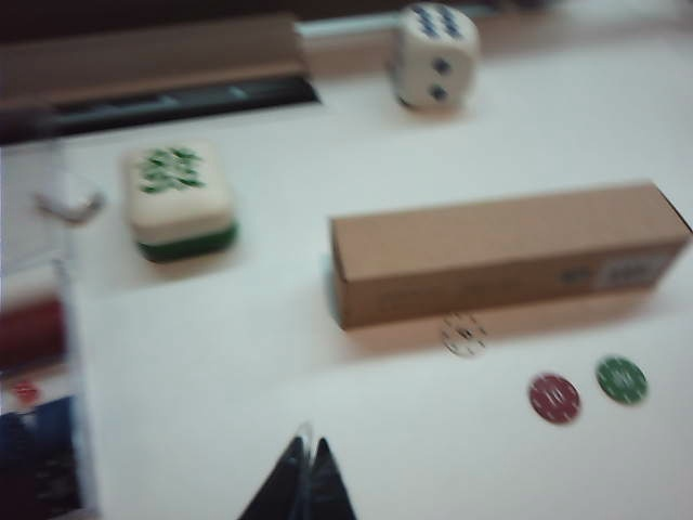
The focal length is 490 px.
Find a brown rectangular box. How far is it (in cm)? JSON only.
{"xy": [419, 262], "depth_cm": 36.9}
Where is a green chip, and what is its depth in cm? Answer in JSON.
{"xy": [622, 379], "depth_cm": 39.2}
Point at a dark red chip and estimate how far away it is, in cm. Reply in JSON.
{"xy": [554, 398], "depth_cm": 38.1}
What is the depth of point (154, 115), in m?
0.56
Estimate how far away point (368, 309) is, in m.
0.39
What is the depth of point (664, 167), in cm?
54.2
